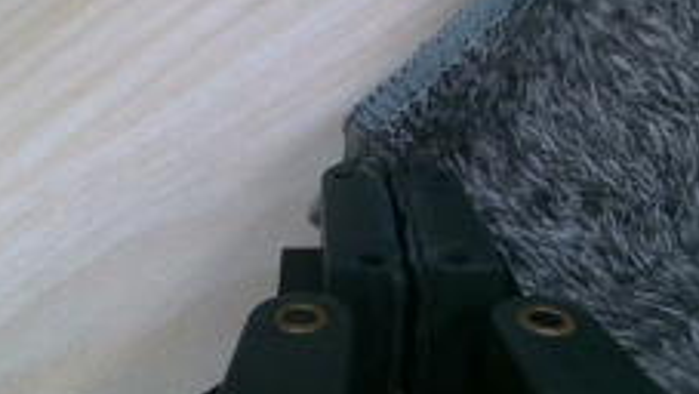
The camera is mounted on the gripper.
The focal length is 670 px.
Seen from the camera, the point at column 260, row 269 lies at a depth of 128 millimetres.
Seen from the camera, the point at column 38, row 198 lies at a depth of 129 millimetres.
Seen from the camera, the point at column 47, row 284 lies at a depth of 123 millimetres.
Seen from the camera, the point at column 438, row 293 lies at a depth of 79 millimetres.
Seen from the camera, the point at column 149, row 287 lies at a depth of 125 millimetres.
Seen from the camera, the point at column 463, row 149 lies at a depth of 130 millimetres.
